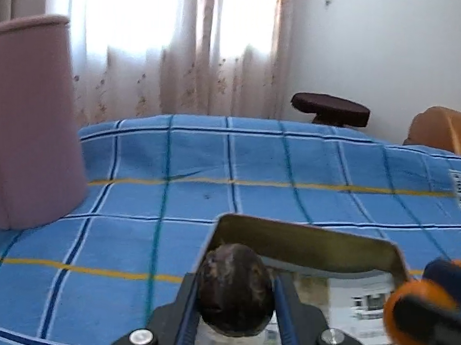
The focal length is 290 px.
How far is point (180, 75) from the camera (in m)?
1.243
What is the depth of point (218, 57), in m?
1.498
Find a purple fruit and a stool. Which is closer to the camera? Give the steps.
Purple fruit: at (236, 299), depth ≈ 10.3 cm
Stool: at (331, 110), depth ≈ 188.5 cm
Comparison: 10.3 < 188.5
Answer: purple fruit
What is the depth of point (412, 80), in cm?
194.6
